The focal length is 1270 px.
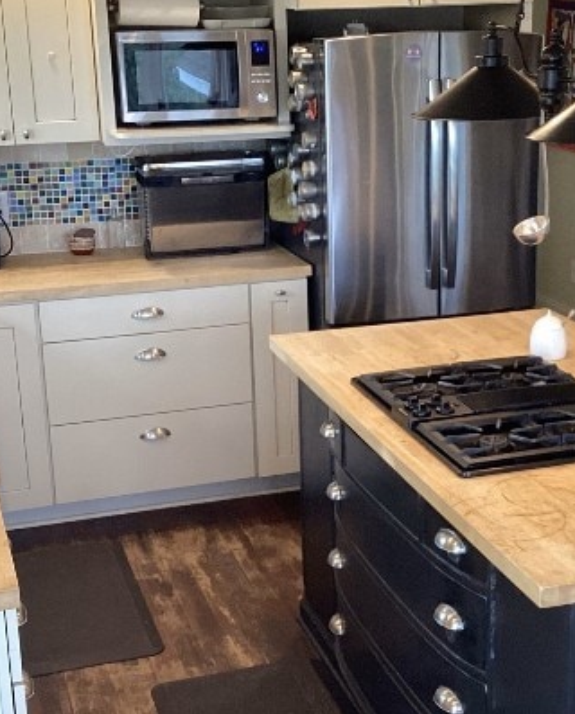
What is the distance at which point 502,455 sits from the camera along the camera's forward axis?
8.69 ft

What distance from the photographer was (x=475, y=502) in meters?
2.45

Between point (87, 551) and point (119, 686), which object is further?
point (87, 551)

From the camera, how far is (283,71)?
473cm

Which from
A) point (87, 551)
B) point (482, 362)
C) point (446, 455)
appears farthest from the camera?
point (87, 551)

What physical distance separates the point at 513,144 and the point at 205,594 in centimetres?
193

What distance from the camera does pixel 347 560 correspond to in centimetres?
339

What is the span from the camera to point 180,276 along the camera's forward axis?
4.59 meters

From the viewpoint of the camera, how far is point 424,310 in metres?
4.63

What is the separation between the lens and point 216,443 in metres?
4.77

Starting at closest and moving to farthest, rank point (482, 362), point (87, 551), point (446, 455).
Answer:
point (446, 455) < point (482, 362) < point (87, 551)

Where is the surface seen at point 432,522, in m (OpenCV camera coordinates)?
(0.31, 0.36, 2.72)

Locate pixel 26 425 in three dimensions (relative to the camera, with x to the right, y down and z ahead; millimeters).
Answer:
(-916, 239, 4525)

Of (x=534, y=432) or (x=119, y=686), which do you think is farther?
(x=119, y=686)

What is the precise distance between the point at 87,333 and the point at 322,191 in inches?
38.3

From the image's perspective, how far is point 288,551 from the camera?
4.48 metres

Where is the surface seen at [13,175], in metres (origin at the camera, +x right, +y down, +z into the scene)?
(-1.05, -0.70, 4.94)

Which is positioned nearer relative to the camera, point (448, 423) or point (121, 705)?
point (448, 423)

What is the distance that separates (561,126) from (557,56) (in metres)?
0.46

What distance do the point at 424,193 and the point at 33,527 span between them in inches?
74.0

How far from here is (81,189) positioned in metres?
5.03

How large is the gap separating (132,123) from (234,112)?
0.38 meters

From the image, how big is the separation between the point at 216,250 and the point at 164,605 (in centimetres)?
145
